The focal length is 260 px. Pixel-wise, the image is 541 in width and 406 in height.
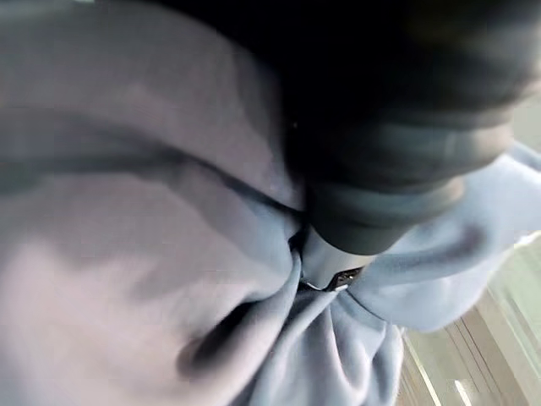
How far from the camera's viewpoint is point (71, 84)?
5.6 centimetres

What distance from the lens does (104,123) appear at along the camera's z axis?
0.06m

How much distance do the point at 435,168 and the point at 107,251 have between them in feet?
0.28

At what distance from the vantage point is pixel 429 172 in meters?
0.07

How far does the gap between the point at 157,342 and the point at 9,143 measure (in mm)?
60

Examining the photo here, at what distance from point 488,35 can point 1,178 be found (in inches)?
4.34

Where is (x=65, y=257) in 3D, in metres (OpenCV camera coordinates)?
(-0.049, 0.009, 0.061)

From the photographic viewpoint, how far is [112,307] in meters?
0.07

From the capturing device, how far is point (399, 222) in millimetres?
80

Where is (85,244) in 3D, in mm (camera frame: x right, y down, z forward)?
(-45, 6, 63)

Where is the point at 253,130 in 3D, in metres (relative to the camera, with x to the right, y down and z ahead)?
(-0.007, -0.025, 0.076)

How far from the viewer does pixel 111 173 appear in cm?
6.7

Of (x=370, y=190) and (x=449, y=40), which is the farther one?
(x=370, y=190)

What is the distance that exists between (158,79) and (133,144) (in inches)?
0.65

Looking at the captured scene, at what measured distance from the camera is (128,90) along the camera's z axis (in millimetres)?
60

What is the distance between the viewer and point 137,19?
0.06 meters

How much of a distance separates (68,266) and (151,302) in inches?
0.83

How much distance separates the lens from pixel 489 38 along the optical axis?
0.164ft

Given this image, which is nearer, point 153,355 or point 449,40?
point 449,40
